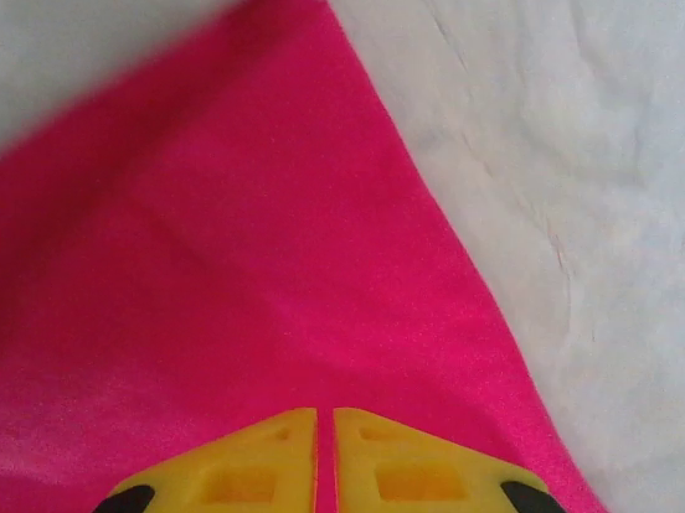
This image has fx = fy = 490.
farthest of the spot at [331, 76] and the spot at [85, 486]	The spot at [85, 486].
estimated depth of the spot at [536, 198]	0.142 meters.
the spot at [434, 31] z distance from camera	0.107 meters.
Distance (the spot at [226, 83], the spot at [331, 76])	0.022 meters.
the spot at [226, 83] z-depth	0.093 meters.
